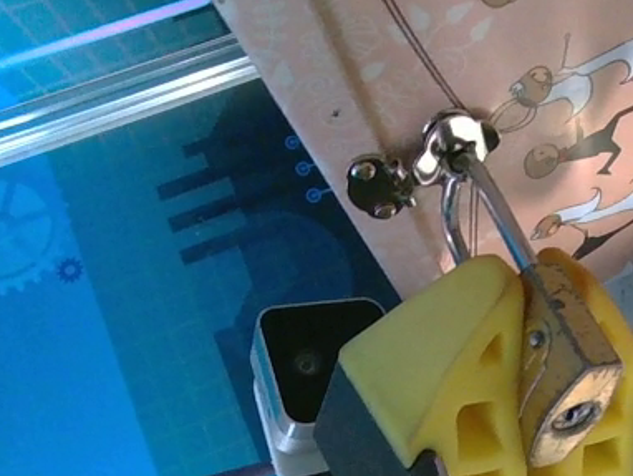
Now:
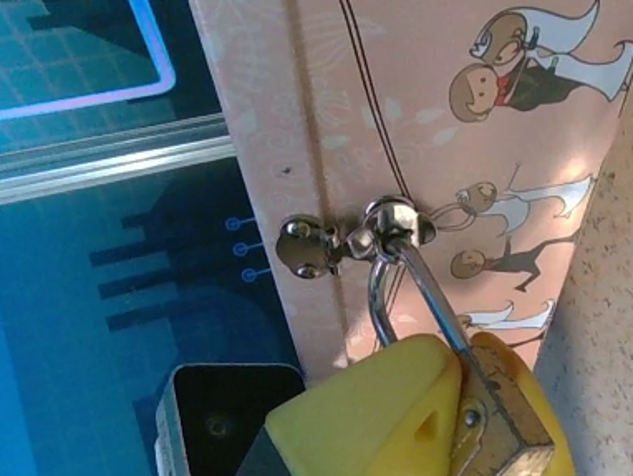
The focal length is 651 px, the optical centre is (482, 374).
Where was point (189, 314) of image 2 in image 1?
[259, 241]
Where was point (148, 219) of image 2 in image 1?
[208, 145]
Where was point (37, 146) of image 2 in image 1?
[93, 79]
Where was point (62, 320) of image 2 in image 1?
[138, 257]
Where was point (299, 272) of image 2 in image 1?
moved
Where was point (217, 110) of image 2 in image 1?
hidden
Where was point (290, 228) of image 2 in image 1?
moved
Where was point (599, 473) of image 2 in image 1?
out of view
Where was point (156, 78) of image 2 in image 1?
out of view
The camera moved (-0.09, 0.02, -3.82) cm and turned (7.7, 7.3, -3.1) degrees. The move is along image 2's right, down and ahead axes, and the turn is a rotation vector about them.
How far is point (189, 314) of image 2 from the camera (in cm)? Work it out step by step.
Same point in image 1: (259, 241)
Lens distortion: small
With the camera's turn undone = (259, 241) rotated by (-7.7, -7.3, 3.1) degrees = (173, 311)
Disparity in x = 173 - 189 = -16 px
Pixels from centre = 173 - 482 = -309 px
Depth = (focal length × move right - pixels from centre × move ahead) / disparity = (651 × (-0.09) - (-309) × (-3.82)) / (-16) = (-58.59 - 1180.38) / (-16) = -1238.97 / (-16) = 77.4 cm
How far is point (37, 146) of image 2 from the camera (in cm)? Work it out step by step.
Same point in image 1: (93, 79)
Lens distortion: too large to triangulate
Estimated depth ≈ 76.6 cm
